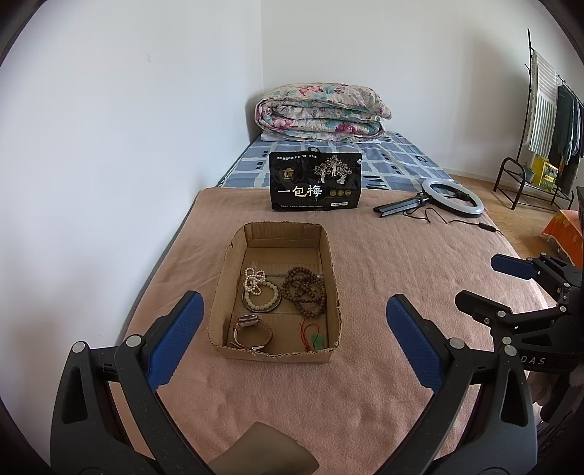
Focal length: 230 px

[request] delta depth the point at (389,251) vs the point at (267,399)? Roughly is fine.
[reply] I'd say 217 millimeters.
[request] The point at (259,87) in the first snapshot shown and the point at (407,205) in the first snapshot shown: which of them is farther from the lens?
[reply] It would be the point at (259,87) in the first snapshot shown.
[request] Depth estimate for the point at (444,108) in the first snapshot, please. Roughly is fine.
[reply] About 1295 millimeters from the camera.
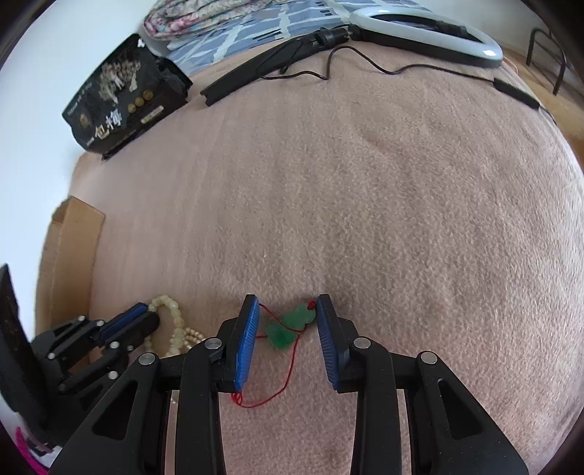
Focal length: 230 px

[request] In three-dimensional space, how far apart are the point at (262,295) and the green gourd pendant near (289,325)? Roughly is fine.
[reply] Close to 24 millimeters.
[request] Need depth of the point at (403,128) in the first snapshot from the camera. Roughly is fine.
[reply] The depth is 1463 millimeters.
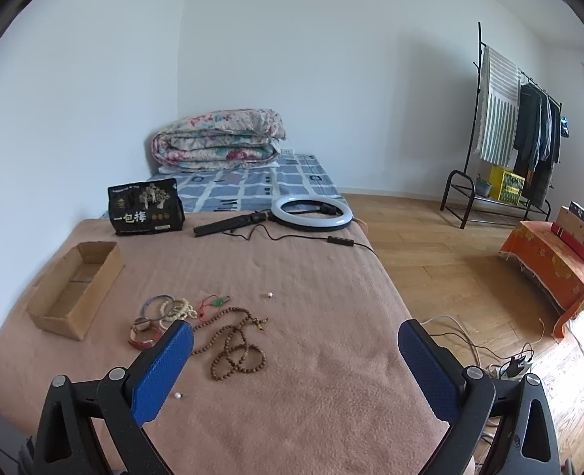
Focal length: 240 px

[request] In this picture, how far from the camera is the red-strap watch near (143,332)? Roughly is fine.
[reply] It's about 340 millimeters away.
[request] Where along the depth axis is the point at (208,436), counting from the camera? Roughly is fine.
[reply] Somewhere near 213 millimeters.
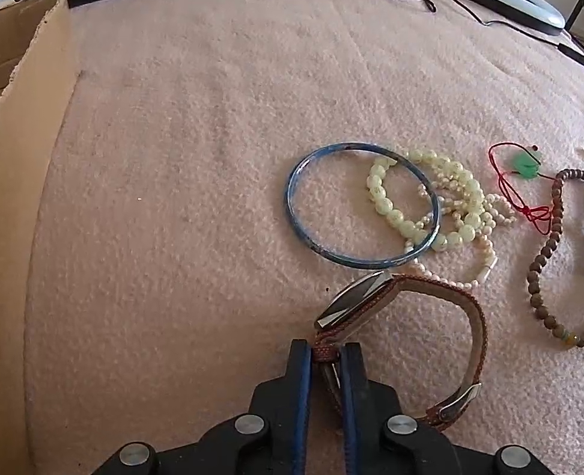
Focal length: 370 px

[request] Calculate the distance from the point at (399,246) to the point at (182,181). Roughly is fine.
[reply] Around 98 millimeters.
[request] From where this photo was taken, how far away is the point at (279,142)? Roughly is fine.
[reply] About 177 millimeters from the camera.
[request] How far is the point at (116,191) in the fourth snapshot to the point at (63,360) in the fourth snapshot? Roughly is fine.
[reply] It comes to 77 millimeters.
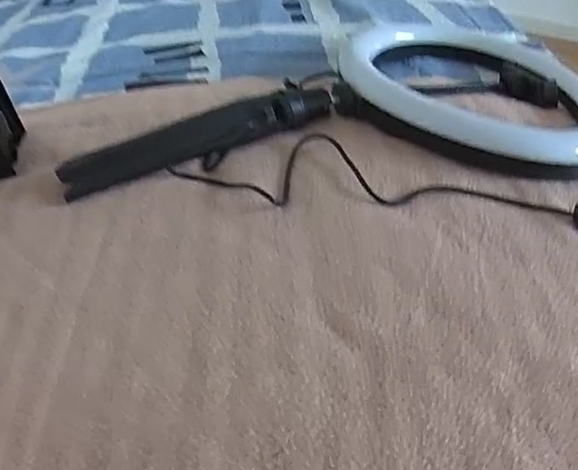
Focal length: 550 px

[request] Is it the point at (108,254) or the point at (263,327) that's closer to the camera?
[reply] The closer one is the point at (263,327).
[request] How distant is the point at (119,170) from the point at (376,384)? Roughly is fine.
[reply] 223 millimeters
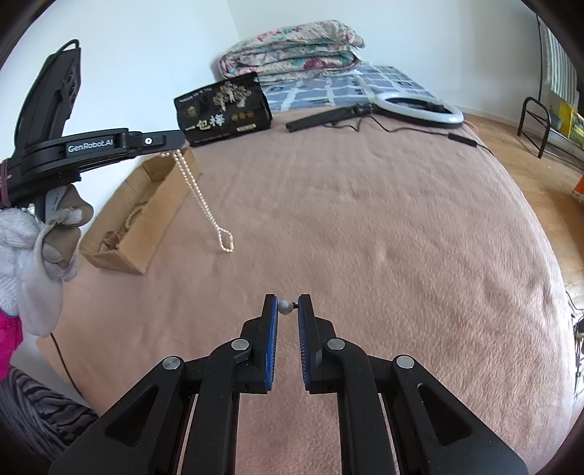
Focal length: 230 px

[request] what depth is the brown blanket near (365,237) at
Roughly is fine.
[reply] 235 millimeters.
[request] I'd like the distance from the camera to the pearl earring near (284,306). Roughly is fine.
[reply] 122 millimeters or so.
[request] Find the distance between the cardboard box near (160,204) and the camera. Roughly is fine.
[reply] Its depth is about 306 millimeters.
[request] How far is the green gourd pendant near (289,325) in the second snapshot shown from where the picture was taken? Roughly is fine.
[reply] Roughly 116 millimeters.
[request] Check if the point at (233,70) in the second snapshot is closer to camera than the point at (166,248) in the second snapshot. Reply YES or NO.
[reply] NO
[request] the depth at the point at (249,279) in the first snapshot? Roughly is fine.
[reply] About 387 millimeters from the camera.
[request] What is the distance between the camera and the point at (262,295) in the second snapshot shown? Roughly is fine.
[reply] Maybe 129 millimeters.
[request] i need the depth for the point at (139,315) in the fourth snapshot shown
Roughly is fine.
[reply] 126 millimeters from the camera.
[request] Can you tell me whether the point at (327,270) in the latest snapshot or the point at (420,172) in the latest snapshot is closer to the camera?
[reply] The closer one is the point at (327,270) in the latest snapshot.
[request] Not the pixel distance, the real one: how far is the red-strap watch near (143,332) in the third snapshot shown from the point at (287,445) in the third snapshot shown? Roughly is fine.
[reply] About 295 millimeters.
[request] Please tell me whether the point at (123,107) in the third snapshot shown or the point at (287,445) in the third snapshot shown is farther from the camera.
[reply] The farther one is the point at (123,107) in the third snapshot shown.
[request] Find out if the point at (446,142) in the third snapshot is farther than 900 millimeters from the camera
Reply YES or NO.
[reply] YES
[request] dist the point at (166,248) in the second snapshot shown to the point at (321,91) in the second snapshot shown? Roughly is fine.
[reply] Roughly 198 millimeters.
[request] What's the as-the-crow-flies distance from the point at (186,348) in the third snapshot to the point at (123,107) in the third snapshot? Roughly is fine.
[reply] About 1240 millimeters, straight-line.
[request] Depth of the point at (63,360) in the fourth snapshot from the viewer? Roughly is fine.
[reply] The depth is 113 millimeters.
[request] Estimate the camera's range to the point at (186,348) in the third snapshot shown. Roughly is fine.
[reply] Close to 98 millimeters.
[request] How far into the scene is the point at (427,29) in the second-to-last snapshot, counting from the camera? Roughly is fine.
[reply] The camera is 540 millimeters from the point at (427,29) in the second-to-last snapshot.
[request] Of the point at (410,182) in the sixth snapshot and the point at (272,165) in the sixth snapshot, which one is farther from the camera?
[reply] It would be the point at (272,165) in the sixth snapshot.
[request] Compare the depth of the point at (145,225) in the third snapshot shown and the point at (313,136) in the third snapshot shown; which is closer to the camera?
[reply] Should be the point at (145,225) in the third snapshot shown.
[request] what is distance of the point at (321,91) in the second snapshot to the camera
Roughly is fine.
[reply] Its depth is about 175 millimeters.
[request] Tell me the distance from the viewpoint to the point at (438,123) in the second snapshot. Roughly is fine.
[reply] The depth is 127 millimeters.
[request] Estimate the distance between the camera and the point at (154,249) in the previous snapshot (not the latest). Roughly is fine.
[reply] Depth: 319 millimeters.
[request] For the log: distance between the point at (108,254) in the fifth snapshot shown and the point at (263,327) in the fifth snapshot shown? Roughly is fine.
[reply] Roughly 109 millimeters in a straight line.
